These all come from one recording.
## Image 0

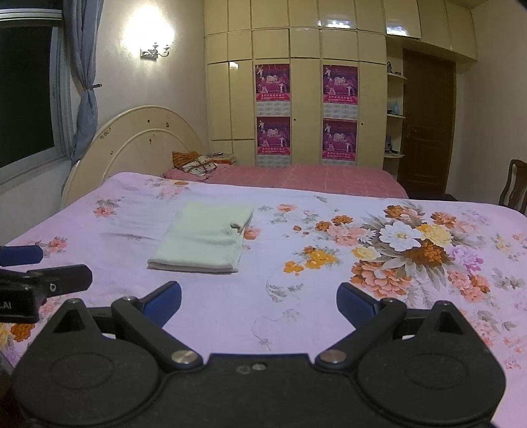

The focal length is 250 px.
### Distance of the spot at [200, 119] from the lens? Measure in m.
2.66

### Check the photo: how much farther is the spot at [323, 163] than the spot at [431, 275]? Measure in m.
2.40

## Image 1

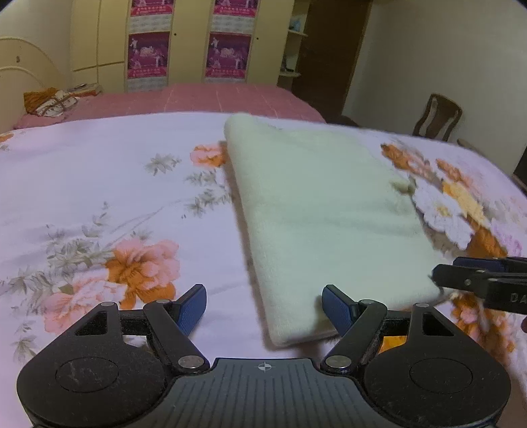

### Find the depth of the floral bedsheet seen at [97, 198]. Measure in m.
0.20

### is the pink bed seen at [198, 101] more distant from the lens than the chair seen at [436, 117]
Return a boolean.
false

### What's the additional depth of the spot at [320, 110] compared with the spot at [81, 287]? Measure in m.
3.00

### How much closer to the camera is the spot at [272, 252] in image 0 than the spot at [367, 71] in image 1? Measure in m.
2.21

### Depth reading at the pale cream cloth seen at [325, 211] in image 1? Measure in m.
0.20

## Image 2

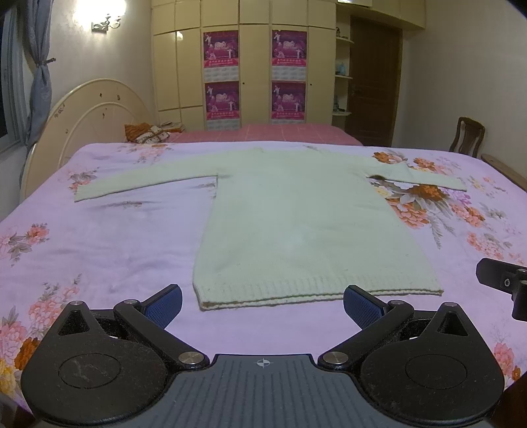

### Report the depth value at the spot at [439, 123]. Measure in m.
2.27

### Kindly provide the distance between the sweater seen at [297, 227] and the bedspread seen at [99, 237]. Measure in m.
0.35

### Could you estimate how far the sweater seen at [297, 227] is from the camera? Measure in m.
0.41

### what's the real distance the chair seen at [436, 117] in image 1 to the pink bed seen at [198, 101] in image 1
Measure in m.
2.10

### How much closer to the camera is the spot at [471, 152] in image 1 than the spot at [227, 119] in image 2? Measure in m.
1.97

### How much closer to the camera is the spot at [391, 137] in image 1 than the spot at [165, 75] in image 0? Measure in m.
1.39

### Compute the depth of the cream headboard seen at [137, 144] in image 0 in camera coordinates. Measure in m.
1.65

